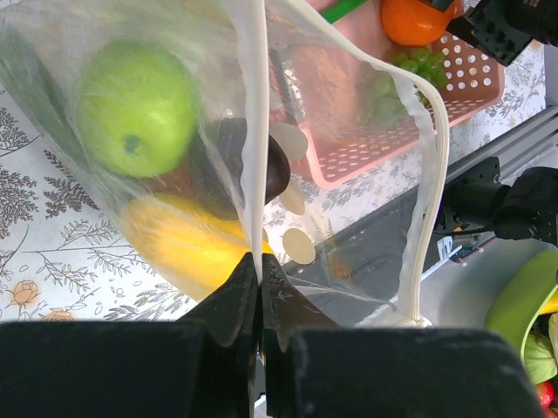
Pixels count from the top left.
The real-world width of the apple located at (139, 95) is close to 2.9 in.
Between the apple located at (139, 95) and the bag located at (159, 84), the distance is 0.5 in.
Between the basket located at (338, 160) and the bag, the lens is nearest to the bag.
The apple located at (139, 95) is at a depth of 8.3 in.
